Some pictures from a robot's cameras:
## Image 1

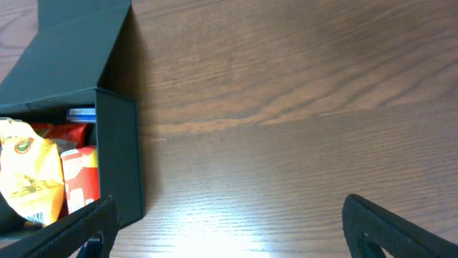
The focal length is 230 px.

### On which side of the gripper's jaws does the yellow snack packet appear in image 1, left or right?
left

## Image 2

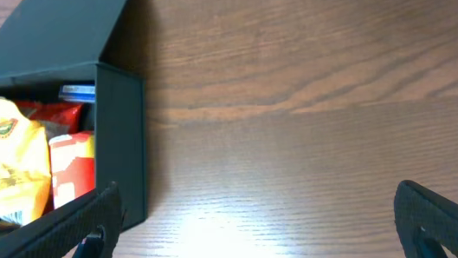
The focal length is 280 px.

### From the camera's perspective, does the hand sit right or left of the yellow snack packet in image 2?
right

